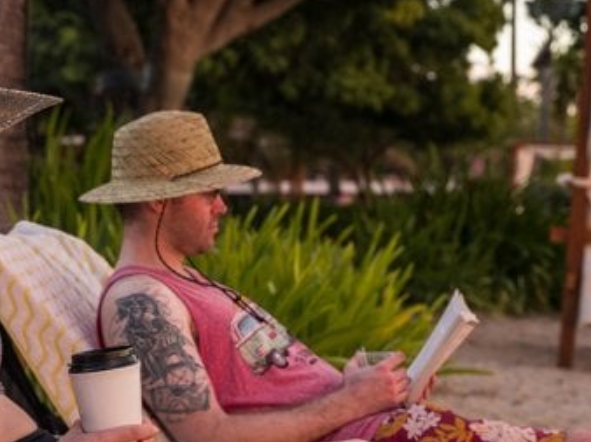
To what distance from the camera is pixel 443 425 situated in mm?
3305

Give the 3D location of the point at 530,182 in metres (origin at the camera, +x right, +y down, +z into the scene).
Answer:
(2.43, -0.40, 16.03)

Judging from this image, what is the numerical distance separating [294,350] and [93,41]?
77.0ft

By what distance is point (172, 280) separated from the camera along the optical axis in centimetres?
328

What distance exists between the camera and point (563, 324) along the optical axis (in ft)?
33.1

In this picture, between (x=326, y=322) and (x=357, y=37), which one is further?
(x=357, y=37)

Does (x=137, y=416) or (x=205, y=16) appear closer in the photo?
(x=137, y=416)

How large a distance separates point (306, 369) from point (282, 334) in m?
0.12

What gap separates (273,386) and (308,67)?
20.2 m

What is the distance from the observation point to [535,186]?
634 inches

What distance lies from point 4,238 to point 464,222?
1135 centimetres

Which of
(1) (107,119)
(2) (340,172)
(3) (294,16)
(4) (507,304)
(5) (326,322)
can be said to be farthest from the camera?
(2) (340,172)

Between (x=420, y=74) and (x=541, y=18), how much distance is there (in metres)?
3.87

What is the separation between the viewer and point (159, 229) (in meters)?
3.36

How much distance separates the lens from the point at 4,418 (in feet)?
8.33

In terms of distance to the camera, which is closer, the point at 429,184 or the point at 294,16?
the point at 429,184

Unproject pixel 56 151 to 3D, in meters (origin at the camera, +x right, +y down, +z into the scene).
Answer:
(-1.25, -0.37, 8.40)

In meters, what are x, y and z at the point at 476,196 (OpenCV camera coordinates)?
(1.72, -0.23, 14.82)

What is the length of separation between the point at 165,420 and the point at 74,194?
15.7 feet

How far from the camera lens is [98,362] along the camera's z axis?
2.22m

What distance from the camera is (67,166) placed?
8.34 m

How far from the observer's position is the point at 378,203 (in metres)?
14.5

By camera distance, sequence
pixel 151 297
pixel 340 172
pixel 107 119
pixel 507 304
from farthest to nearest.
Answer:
1. pixel 340 172
2. pixel 507 304
3. pixel 107 119
4. pixel 151 297
